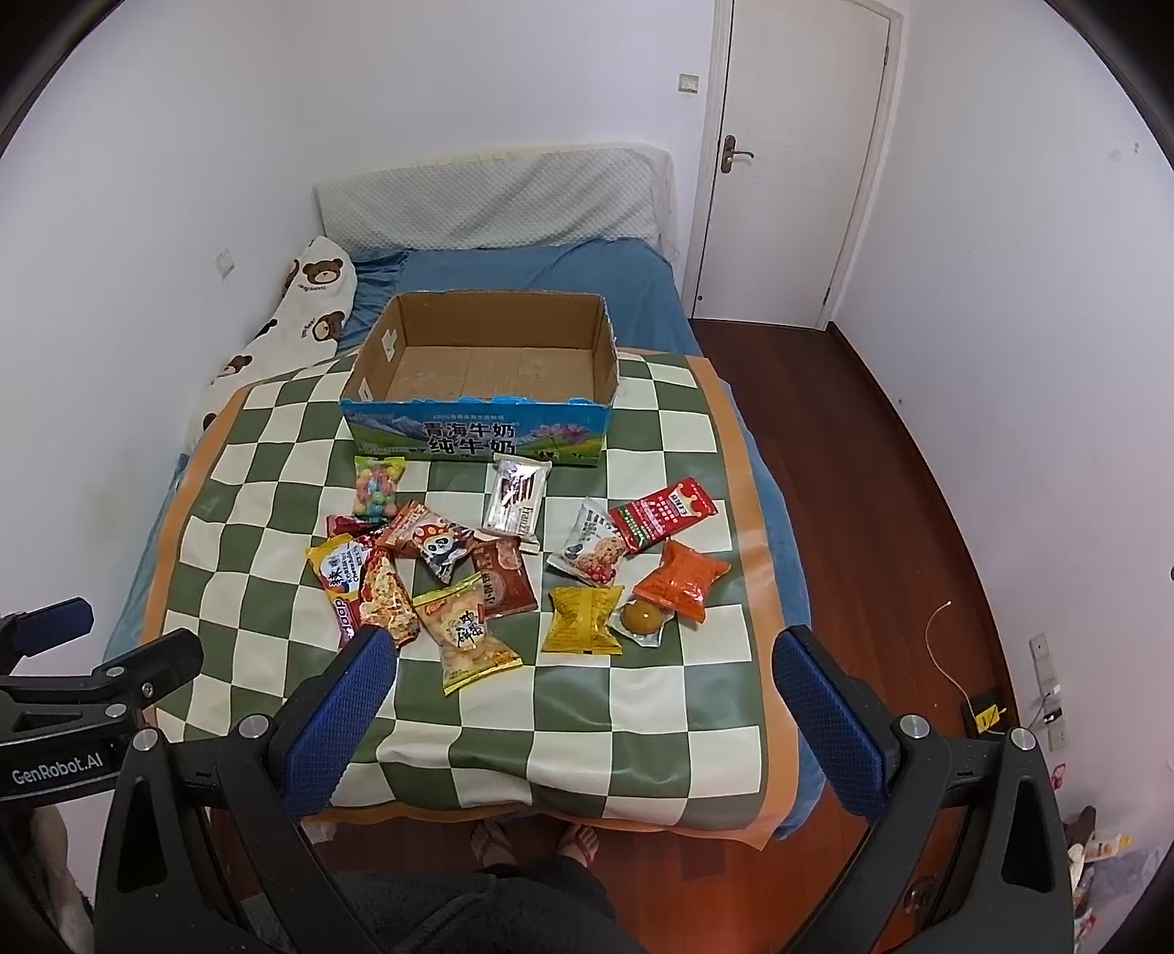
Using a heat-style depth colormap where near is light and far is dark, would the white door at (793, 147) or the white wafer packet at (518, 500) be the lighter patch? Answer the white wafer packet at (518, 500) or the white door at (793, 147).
The white wafer packet

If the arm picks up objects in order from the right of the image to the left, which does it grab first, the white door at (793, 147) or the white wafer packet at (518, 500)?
The white door

